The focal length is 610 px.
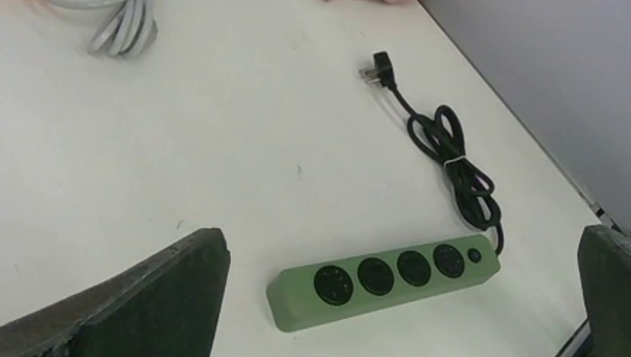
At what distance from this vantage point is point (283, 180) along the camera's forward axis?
611 mm

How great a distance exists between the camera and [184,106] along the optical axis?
61.1 centimetres

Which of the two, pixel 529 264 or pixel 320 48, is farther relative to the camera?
pixel 320 48

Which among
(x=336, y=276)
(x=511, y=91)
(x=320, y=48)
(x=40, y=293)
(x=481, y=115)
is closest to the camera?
(x=40, y=293)

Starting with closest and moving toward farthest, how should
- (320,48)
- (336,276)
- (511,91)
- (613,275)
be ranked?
1. (613,275)
2. (336,276)
3. (320,48)
4. (511,91)

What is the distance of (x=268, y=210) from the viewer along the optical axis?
585mm

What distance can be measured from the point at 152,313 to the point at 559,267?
0.681 metres

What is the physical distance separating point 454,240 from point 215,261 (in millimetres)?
506

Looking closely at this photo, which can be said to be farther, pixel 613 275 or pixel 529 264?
pixel 529 264

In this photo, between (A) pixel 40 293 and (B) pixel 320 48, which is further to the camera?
(B) pixel 320 48

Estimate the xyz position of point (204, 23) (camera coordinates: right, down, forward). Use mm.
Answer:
(-117, -168, 682)

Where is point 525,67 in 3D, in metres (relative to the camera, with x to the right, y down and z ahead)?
(0.318, -0.168, 0.886)

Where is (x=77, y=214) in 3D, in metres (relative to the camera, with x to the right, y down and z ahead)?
(-0.184, 0.028, 0.513)

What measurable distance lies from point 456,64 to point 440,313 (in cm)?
38.5

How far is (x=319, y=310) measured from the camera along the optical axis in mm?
517

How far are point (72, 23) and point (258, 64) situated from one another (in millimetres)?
181

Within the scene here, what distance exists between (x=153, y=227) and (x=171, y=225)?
0.050ft

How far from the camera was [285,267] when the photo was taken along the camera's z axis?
1.838ft

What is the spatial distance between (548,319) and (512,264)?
2.81 inches

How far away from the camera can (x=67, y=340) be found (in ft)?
0.284

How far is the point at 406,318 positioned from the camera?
58.1 centimetres

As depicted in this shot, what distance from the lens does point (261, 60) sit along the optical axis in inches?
27.09

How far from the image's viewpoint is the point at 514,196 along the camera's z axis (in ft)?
2.427
